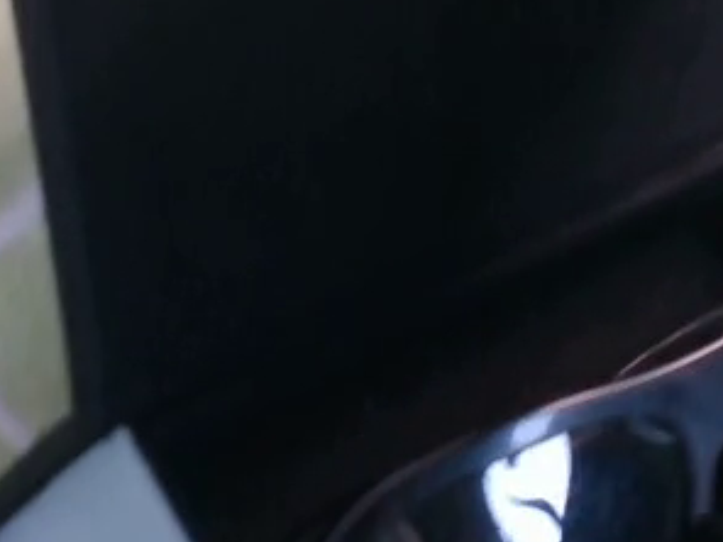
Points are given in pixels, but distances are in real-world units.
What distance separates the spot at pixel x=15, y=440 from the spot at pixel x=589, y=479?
6.3 cm

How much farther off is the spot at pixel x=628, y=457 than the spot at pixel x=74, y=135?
5.7 cm

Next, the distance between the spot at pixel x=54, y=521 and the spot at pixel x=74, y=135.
4.4 cm

